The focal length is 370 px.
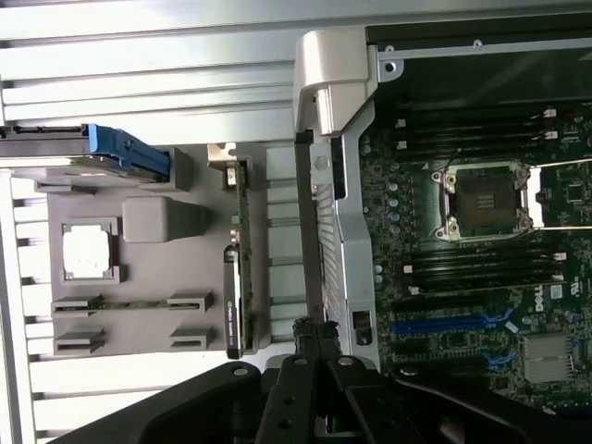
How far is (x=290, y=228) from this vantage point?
0.37 m

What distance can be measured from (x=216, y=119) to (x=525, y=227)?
1.061 ft

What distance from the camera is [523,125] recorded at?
35.1cm

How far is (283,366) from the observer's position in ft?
0.34

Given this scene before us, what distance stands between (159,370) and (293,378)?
327 millimetres

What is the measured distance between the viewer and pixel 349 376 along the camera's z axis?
10.1 centimetres

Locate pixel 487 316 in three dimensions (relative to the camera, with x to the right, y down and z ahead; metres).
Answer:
(0.188, 0.088, 0.352)

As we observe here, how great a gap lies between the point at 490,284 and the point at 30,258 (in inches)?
18.27

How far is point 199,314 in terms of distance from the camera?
36.5 centimetres

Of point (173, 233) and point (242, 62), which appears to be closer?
point (173, 233)

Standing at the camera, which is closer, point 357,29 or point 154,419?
point 154,419

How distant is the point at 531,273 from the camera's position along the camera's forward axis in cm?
35.3

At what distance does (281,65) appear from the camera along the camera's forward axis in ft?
1.20

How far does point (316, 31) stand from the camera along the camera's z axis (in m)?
0.20

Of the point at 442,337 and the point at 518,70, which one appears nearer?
the point at 518,70

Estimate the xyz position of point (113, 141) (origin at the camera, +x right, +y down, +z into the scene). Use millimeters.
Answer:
(-108, -50, 215)

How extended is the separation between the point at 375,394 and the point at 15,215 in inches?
16.47

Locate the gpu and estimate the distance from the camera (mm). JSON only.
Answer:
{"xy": [233, 277], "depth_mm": 290}
